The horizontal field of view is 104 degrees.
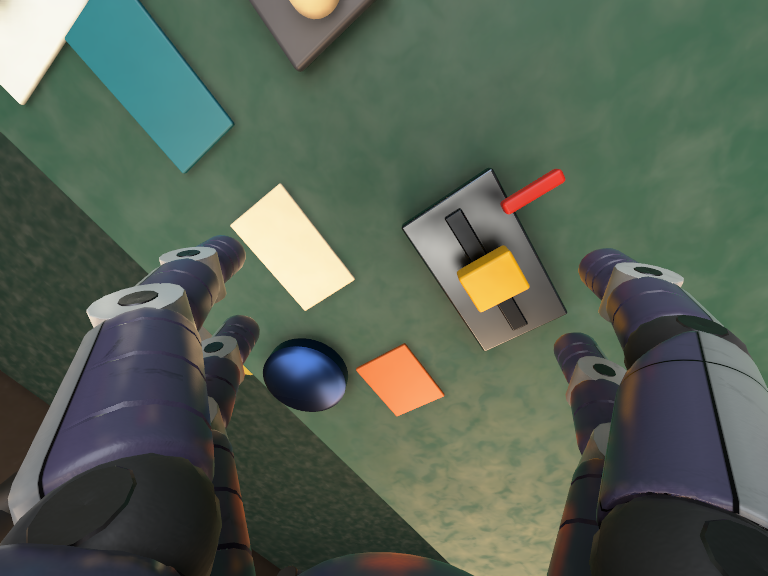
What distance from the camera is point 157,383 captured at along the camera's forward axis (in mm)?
70

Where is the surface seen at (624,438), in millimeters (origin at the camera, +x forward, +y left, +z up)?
(66, -53, -33)

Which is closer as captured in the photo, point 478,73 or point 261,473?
point 478,73

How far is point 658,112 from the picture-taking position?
0.259 meters

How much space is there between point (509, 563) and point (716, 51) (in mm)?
800

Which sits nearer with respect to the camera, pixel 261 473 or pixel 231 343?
pixel 231 343

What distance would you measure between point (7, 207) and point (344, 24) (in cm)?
172.1

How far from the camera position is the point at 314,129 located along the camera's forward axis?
0.945ft

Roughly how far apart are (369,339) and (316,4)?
0.324 metres

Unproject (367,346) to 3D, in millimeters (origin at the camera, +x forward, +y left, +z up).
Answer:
(391, 22, -77)

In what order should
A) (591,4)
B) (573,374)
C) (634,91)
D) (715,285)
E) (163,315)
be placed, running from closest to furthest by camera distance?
(163,315), (573,374), (591,4), (634,91), (715,285)

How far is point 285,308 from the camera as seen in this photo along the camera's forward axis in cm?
37.8

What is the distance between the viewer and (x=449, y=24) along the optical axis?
246 millimetres

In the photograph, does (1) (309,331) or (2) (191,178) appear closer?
(2) (191,178)

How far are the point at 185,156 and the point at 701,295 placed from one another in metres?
0.563

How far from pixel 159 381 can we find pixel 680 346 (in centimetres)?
13.7

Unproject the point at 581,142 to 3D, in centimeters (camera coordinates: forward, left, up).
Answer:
(27.3, -18.0, 13.3)

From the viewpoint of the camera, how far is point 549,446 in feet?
1.438

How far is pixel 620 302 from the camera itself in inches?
5.05

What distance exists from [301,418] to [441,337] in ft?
0.843

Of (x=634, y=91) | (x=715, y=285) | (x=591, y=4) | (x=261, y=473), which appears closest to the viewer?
(x=591, y=4)

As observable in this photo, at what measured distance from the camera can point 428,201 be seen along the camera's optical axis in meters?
0.307

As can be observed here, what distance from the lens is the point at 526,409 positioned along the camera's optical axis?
412 mm
